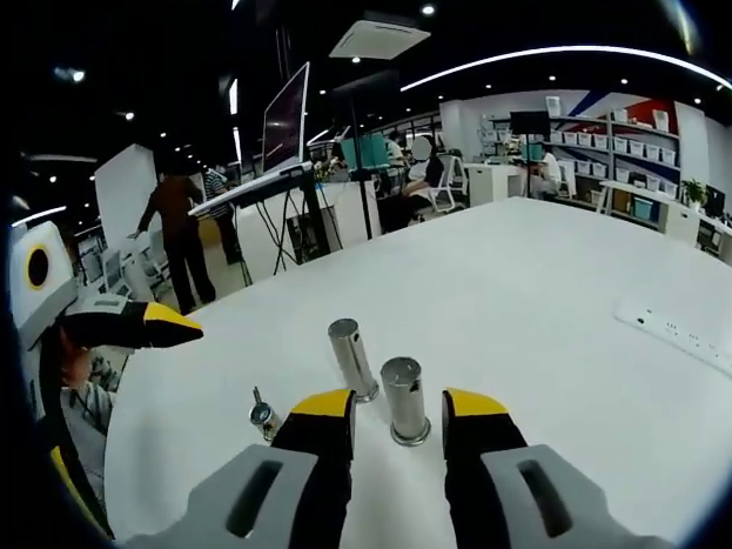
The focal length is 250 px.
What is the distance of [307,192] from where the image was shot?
2.166ft

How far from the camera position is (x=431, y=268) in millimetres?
344

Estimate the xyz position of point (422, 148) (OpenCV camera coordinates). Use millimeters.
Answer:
(546, -1273, 2242)

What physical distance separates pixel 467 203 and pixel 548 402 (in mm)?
3513

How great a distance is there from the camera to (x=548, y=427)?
10.6 cm

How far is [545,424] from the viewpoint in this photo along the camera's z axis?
0.354 ft

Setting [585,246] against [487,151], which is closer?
[585,246]

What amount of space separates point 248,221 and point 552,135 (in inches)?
206.25

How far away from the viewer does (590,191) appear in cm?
293.5

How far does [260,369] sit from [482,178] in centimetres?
335.9

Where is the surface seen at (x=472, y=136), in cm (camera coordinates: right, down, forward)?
(239.0, -320.4, 473.4)

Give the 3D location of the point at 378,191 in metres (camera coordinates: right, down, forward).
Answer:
(0.111, -0.763, 2.191)

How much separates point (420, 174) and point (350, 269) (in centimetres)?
222.3

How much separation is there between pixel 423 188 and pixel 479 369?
2276mm

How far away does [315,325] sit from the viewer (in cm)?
26.7

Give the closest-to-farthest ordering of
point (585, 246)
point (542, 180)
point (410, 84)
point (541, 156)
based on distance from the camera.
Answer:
point (585, 246)
point (541, 156)
point (542, 180)
point (410, 84)

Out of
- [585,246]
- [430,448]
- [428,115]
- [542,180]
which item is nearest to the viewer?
[430,448]

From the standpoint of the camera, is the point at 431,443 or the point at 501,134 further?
the point at 501,134

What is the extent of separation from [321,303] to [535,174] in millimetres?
3968

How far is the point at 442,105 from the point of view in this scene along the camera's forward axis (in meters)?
4.780

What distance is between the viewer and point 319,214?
0.705 metres

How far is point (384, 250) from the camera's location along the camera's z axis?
439 millimetres

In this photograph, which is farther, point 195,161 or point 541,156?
point 195,161
